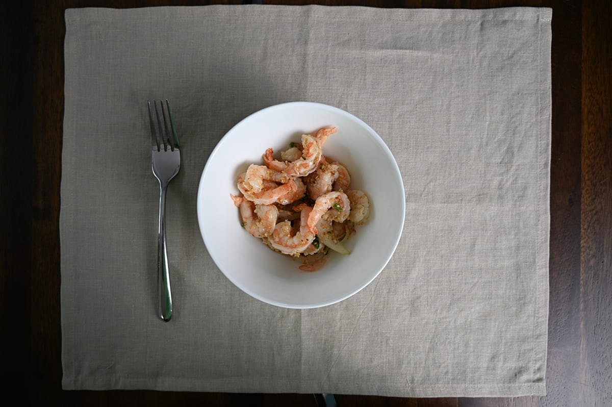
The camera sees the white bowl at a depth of 47.4 centimeters.
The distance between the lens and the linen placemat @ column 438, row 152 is 53.4 centimeters.
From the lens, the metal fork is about 52.0 centimeters away.
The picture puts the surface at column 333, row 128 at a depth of 45.7 centimeters.
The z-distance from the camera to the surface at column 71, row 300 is 52.9 centimeters.
